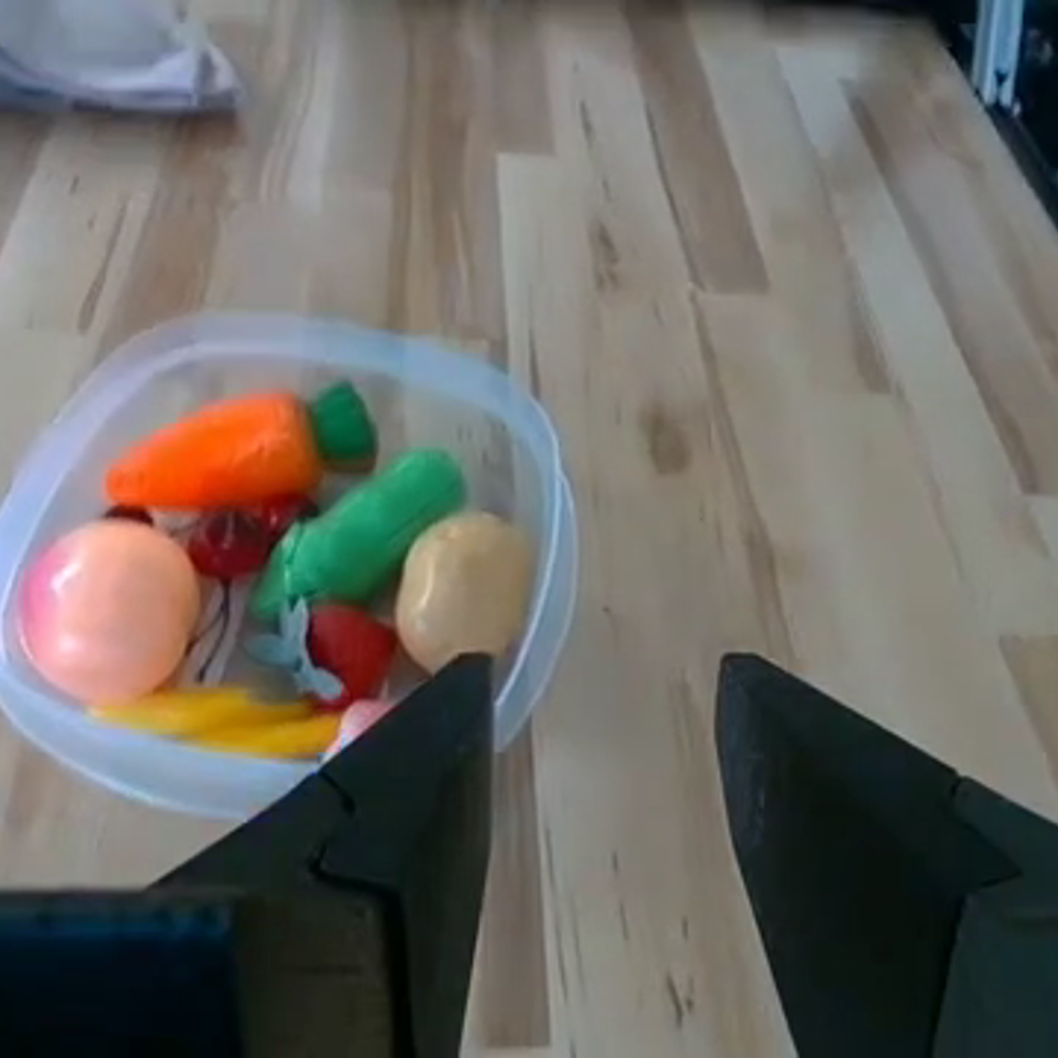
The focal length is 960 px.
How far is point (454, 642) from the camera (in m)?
0.303
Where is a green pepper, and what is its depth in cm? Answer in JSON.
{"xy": [371, 527], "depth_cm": 32.0}
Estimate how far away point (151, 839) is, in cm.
28.1
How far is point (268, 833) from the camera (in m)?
0.064
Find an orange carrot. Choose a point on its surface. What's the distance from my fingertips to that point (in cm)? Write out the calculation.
Where the fingertips would meet: pixel (625, 705), depth ≈ 11.0 cm
Orange carrot: pixel (216, 451), depth ≈ 32.0 cm
Forward = object depth - fingertip depth = 32.0 - 11.0 = 21.0 cm
Right of the fingertips ≈ -11.8 cm
Down from the fingertips ≈ -4.9 cm
Straight-line distance = √(forward² + right² + down²) = √(21.0² + (-11.8)² + (-4.9)²) = 24.6 cm
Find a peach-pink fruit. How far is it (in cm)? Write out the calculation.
Position in the image: (110, 598)
Edge pixels: (76, 698), (135, 522)
Apparent span = √((135 - 76)² + (698 - 522)²) = 186 px
True span ≈ 5.5 cm
Depth = focal length × true span / apparent span = 960 × 5.5 / 186 = 28.4 cm
